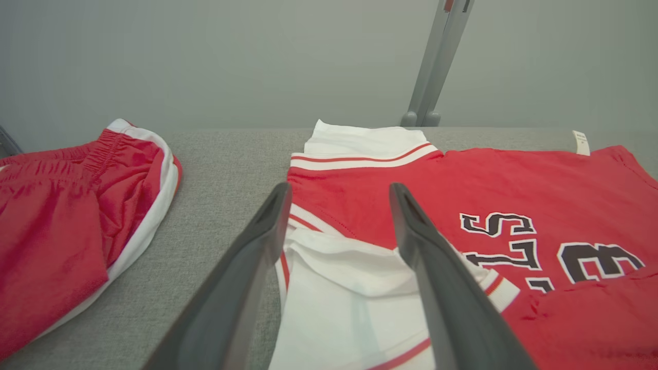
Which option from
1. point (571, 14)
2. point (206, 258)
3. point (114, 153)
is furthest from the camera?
point (571, 14)

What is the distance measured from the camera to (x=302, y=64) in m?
0.534

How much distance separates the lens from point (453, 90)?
0.624m

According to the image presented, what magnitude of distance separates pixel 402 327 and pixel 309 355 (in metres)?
0.055

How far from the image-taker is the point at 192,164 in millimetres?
251

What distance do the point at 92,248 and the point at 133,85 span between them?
1.714 feet

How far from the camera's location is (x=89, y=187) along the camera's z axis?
165 millimetres

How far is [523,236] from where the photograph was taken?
0.650ft

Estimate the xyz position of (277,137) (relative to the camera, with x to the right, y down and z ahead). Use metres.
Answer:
(-0.063, -0.048, 0.306)

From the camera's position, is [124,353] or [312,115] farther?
[312,115]

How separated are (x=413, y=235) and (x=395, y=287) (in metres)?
0.092

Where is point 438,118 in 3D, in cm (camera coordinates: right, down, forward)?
(29.1, -15.6, 67.0)

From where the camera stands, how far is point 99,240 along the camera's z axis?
0.476ft

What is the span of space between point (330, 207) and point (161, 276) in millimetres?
128

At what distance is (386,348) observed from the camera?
13.4cm

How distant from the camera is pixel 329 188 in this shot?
0.741ft

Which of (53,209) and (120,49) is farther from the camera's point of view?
(120,49)

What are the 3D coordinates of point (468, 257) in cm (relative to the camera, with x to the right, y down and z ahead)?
(10.0, 5.8, 18.1)

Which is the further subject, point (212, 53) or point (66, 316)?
point (212, 53)

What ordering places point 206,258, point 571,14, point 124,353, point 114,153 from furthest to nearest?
point 571,14 → point 114,153 → point 206,258 → point 124,353

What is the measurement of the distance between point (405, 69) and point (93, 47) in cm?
63.9

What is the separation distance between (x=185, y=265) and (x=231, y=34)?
46.6cm

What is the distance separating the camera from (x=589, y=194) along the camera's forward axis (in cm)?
24.5
